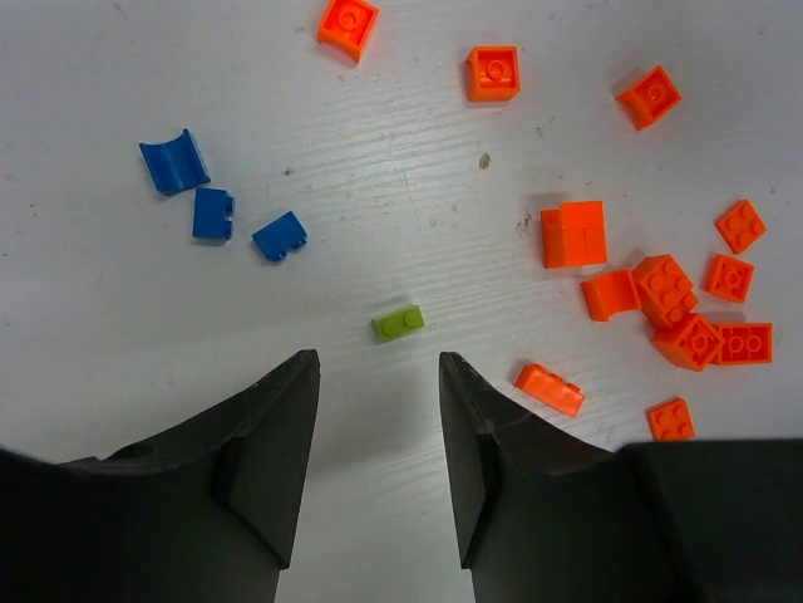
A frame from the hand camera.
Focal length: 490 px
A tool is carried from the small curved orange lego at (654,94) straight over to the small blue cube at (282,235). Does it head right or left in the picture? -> left
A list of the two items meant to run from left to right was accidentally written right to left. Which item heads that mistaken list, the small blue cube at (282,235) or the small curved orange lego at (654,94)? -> the small curved orange lego
